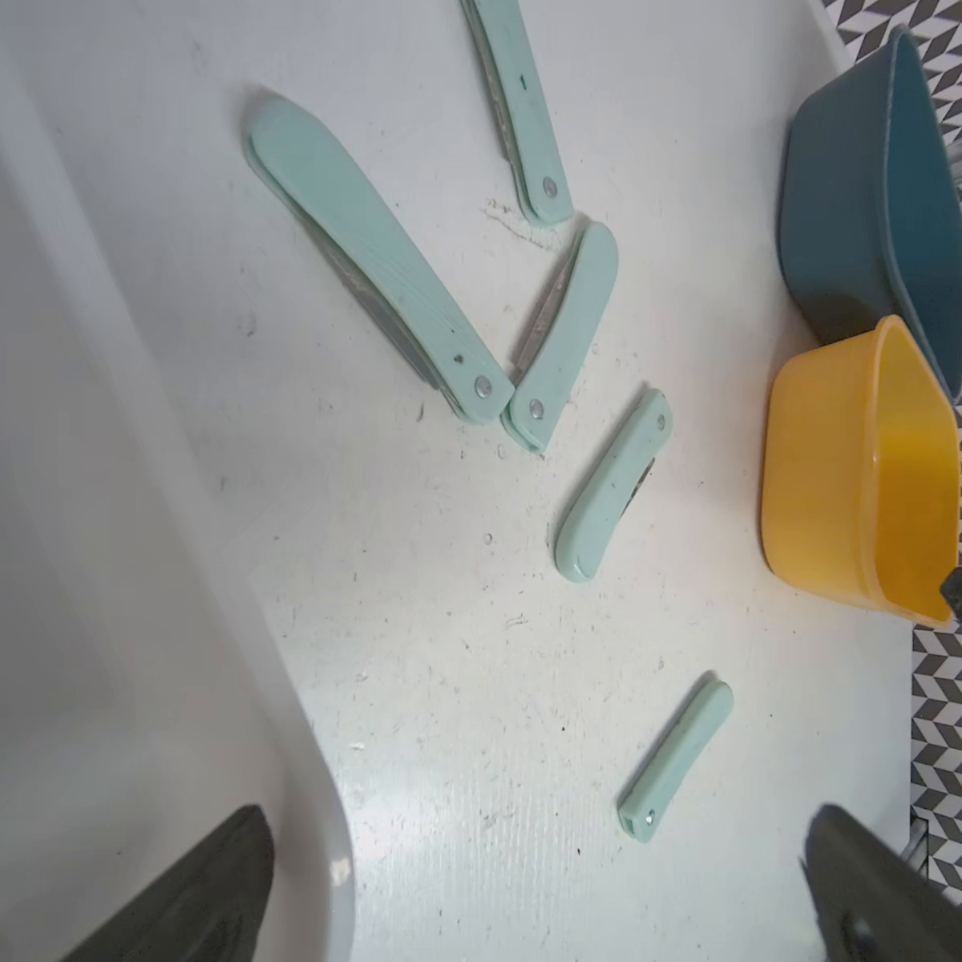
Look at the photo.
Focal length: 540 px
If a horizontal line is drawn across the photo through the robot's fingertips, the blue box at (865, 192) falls above it.
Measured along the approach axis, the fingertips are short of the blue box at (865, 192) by 31.2 centimetres.
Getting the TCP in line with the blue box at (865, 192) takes 21.2 centimetres to the right and 10.5 centimetres up.
